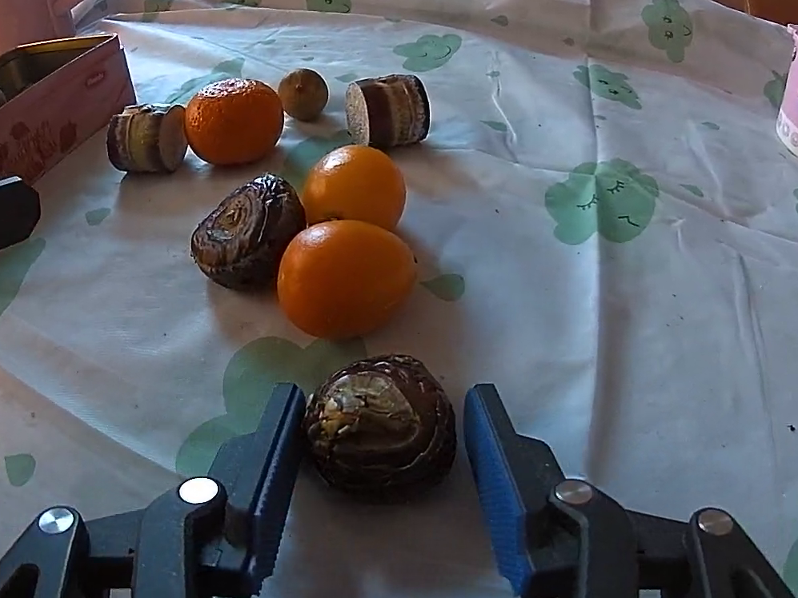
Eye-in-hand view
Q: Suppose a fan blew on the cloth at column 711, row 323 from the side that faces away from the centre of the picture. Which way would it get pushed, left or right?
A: left
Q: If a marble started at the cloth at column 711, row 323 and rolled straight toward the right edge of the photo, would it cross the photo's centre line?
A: no
